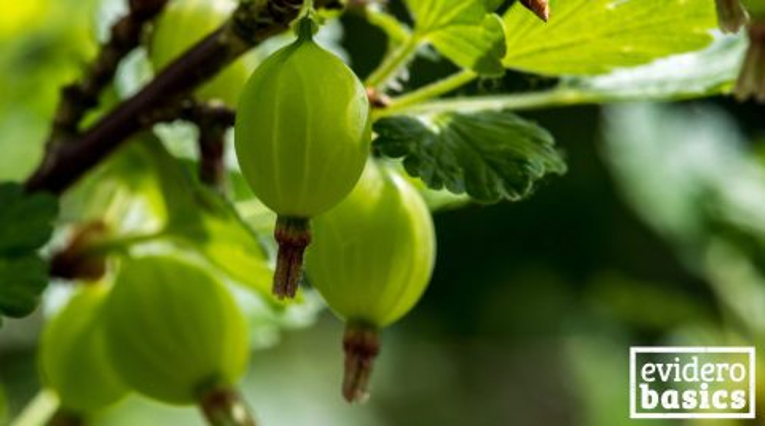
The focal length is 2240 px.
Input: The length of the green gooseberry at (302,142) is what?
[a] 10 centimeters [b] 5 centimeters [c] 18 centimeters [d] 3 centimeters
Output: d
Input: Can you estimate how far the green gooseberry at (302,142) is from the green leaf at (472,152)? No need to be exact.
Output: 3 centimeters
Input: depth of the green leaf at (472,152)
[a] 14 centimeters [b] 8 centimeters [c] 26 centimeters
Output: c
